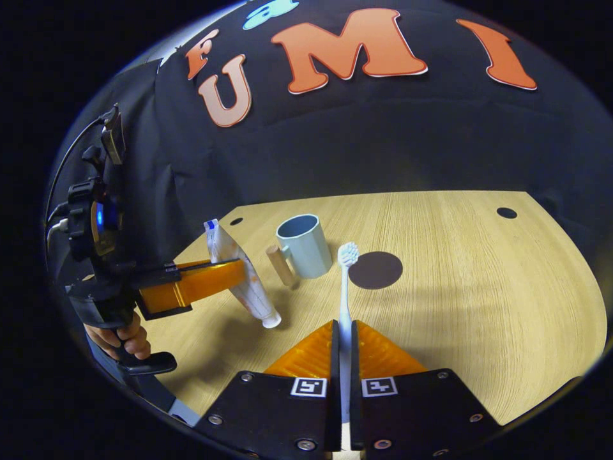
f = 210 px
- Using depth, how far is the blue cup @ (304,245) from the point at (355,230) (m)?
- 0.173 m.
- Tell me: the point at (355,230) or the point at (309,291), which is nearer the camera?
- The point at (309,291).
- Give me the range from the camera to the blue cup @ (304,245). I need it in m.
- 0.320 m.
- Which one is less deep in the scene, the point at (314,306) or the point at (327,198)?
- The point at (314,306).
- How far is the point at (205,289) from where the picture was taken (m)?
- 0.191 m.
